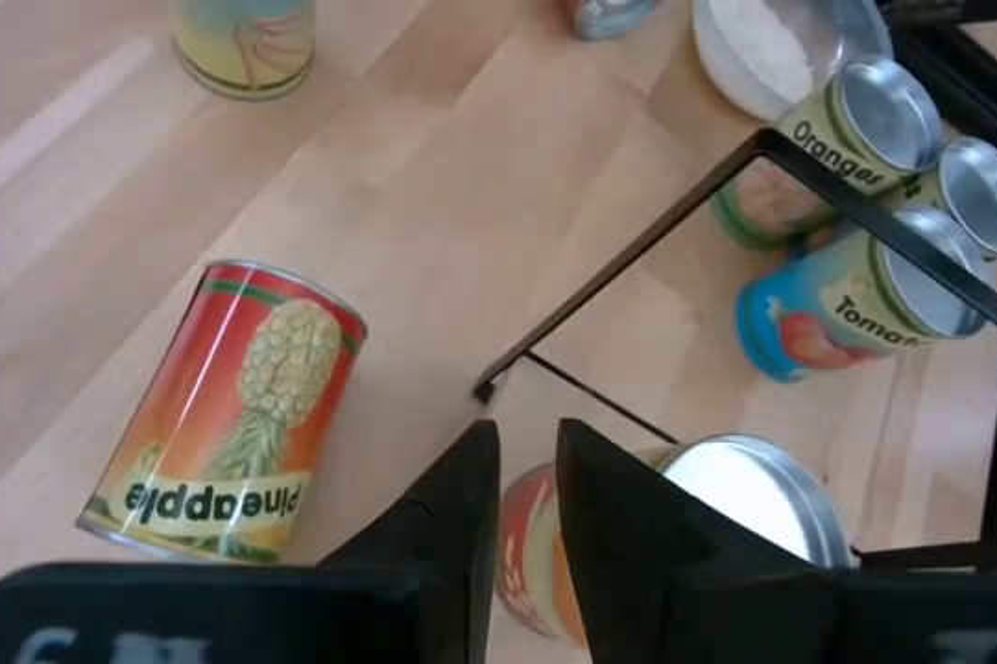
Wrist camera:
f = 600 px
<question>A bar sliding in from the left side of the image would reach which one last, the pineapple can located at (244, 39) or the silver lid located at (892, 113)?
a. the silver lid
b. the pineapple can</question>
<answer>a</answer>
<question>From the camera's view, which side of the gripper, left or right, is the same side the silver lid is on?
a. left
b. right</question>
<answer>b</answer>
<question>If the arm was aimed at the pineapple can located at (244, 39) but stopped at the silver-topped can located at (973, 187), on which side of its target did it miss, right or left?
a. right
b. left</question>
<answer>a</answer>
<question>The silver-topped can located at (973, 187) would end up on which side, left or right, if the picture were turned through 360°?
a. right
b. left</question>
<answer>a</answer>
